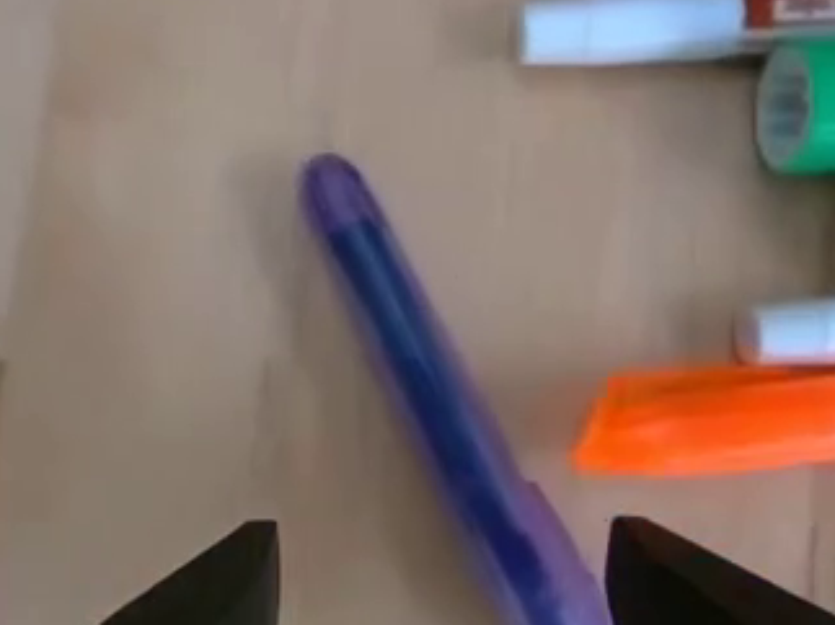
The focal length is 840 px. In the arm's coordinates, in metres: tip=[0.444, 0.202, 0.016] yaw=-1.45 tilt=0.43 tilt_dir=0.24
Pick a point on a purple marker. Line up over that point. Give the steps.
Purple marker: pixel (453, 435)
Where the gripper would land: (448, 541)
Offset right in the image ≈ 0.000 m
Offset up in the image ≈ 0.016 m
Image right, in the arm's axes = (cos(yaw), sin(yaw)) = (cos(-1.45), sin(-1.45)) = (0.121, -0.993)
Image up, in the arm's axes = (-sin(yaw), cos(yaw)) = (0.993, 0.121)
Move = offset right × image right + offset up × image up = 0.000 × (0.121, -0.993) + 0.016 × (0.993, 0.121) = (0.016, 0.002) m
New position = tip + move = (0.444, 0.202) + (0.016, 0.002) = (0.460, 0.204) m
Distance to move = √(0.016² + 0.002²) = 0.016 m
Lined up to begin with (within 0.02 m)? 0.016 < 0.02, so yes
